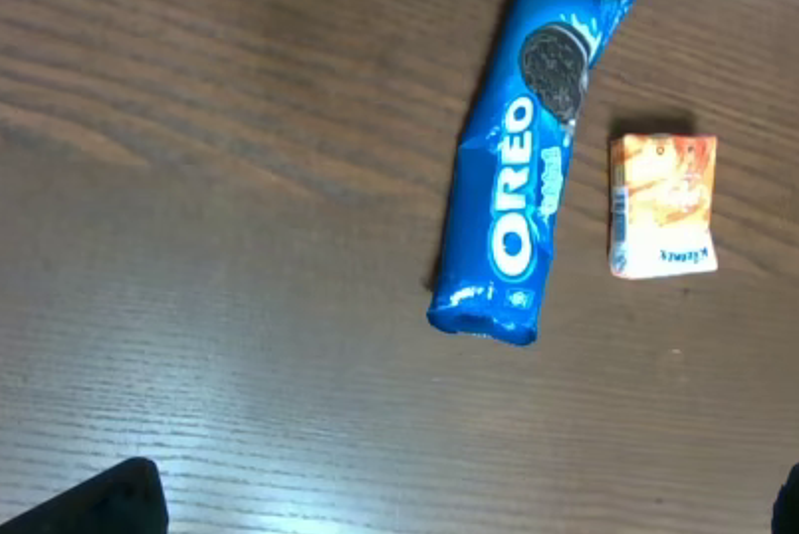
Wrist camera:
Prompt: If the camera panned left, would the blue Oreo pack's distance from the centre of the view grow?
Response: yes

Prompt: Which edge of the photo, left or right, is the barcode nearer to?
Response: right

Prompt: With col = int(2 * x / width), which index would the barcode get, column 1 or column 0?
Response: column 1

